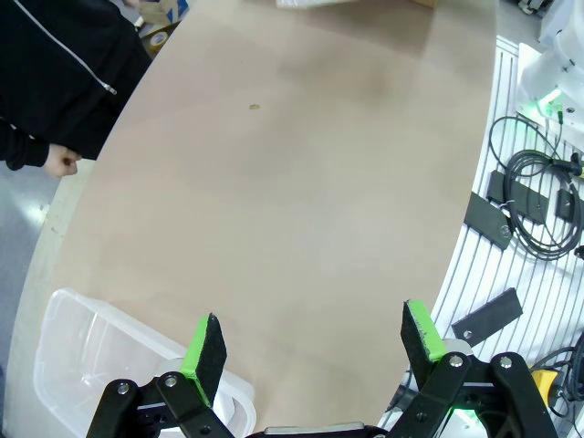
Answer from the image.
depth of the surface at (30, 177) (cm) = 157.4
the surface at (480, 162) range from camera (cm) = 58.5
the surface at (379, 285) z-depth (cm) = 43.5
camera proximity the surface at (538, 351) vs the surface at (348, 305) = surface at (348, 305)
